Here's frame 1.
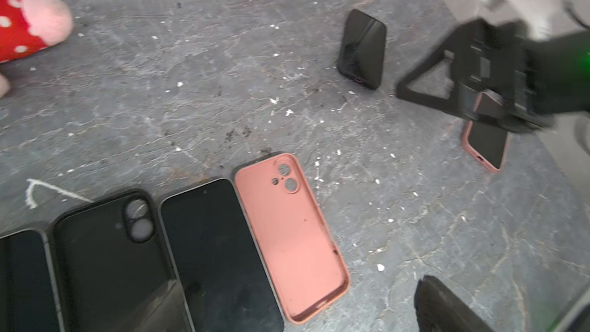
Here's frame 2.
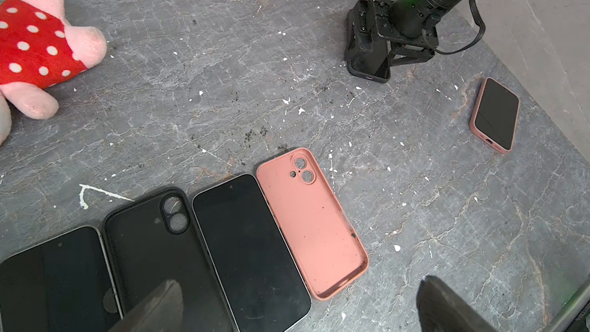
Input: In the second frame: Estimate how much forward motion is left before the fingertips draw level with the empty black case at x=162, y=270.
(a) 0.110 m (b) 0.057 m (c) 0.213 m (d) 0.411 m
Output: a
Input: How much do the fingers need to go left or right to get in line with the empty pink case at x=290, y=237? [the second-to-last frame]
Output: Left: 0.011 m.
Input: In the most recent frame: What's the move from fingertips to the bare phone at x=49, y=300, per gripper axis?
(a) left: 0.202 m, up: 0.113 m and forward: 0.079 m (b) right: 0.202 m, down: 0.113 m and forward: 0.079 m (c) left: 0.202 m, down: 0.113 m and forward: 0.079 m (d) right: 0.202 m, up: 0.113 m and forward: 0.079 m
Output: c
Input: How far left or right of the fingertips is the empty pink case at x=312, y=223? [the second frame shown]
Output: Right: 0.014 m.
